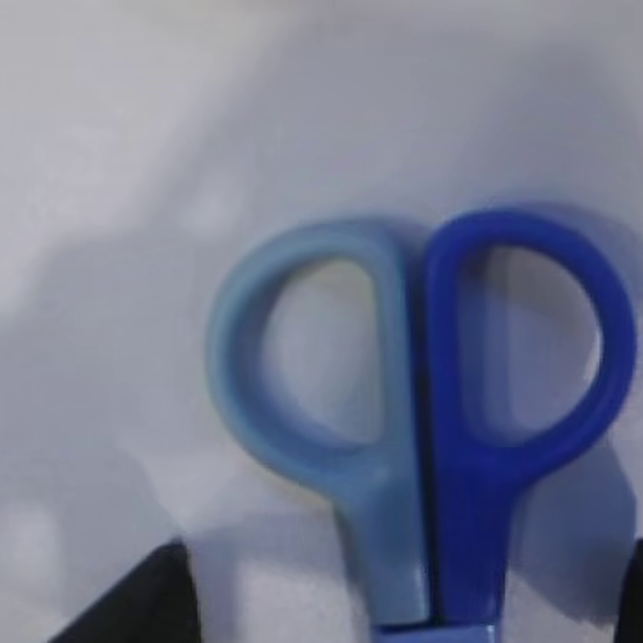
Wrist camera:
What does the arm have to do, in the gripper's frame, to bring its fingertips to the scissors at (423,497)?
Measured from the fingertips in the gripper frame, the scissors at (423,497) lies 2 mm to the right, 14 mm up and 4 mm back.
